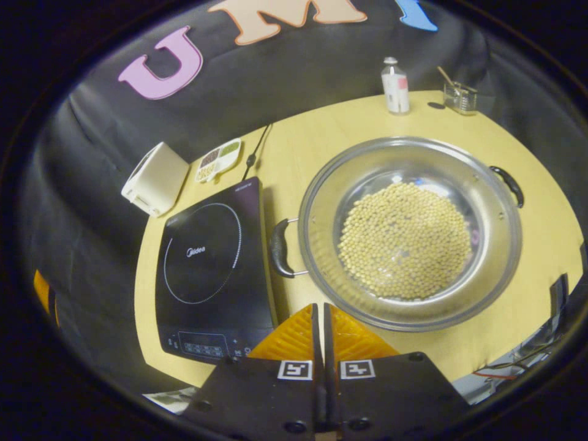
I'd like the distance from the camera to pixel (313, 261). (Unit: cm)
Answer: 22.3 cm.
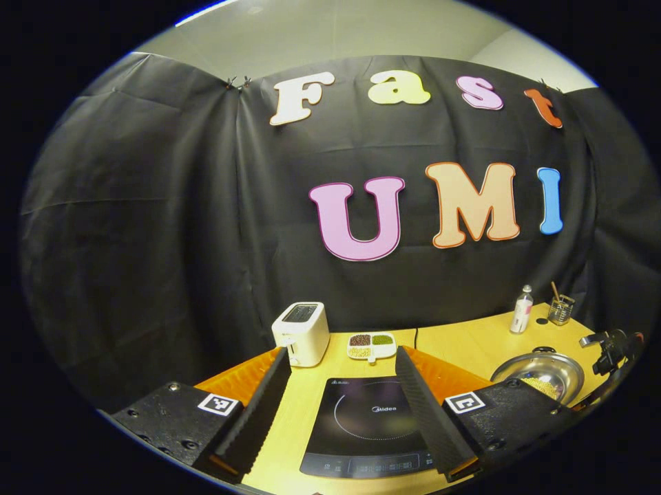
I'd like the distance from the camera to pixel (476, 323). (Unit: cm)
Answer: 63.5 cm.
